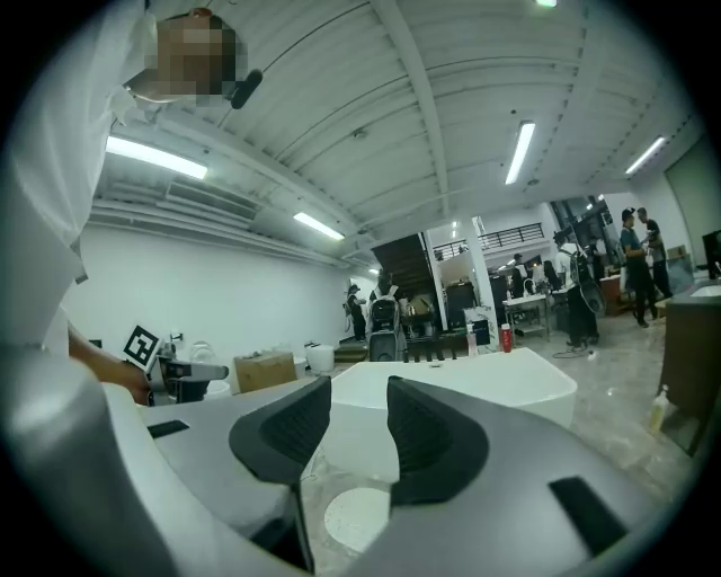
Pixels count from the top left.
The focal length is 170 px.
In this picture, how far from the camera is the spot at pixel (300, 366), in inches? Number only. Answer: 98.0
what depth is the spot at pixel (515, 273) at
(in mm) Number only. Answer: 2882
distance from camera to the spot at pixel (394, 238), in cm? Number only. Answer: 371.7
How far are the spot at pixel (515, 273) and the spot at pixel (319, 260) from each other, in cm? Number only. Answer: 447.5
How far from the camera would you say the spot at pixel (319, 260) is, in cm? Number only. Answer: 408.8
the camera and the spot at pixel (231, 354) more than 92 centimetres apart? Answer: yes
